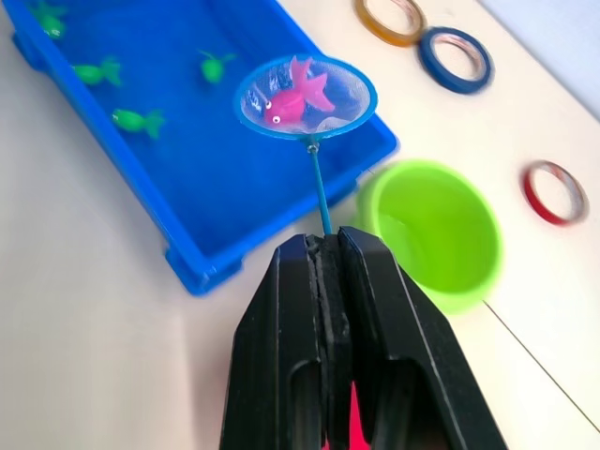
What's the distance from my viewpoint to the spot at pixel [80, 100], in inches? roughly 9.3 inches
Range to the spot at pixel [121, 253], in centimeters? roughly 26.8 centimeters
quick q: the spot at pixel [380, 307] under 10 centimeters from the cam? yep
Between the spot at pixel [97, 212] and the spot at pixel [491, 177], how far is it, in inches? roughly 16.1 inches
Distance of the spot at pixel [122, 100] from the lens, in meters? roughly 0.294 meters
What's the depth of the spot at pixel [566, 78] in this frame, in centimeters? roughly 54.0 centimeters
